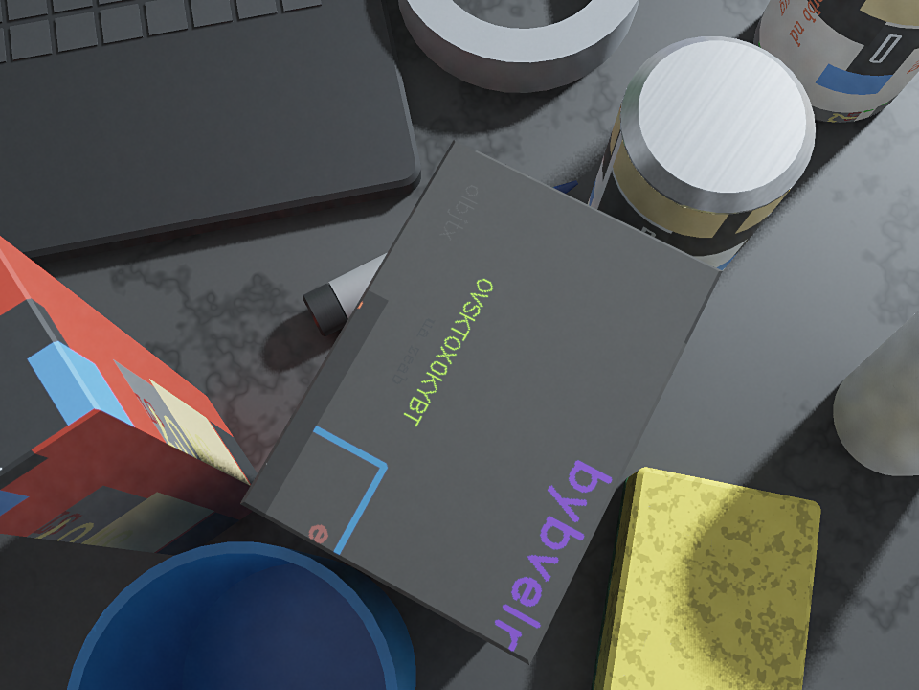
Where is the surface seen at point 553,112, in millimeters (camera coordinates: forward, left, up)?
(402, -40, 99)

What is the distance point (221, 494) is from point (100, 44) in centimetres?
20.9

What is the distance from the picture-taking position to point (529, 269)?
0.694ft

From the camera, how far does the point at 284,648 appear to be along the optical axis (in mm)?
344

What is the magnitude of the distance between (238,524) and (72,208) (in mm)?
143

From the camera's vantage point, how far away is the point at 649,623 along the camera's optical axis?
0.32 m

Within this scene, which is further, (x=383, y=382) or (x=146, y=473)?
(x=146, y=473)

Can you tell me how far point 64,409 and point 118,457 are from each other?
3.3cm

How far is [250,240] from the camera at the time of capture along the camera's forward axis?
0.39 m

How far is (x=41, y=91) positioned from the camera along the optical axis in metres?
0.39

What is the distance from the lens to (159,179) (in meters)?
0.38

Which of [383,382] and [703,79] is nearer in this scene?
[383,382]

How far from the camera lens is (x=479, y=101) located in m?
0.40

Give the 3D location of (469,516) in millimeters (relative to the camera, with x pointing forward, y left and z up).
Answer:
(198, -2, -36)

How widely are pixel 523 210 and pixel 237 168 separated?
20.1 centimetres

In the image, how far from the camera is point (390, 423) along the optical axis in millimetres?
203

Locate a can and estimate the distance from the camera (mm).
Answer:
(706,146), 252 mm

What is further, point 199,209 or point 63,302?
point 199,209
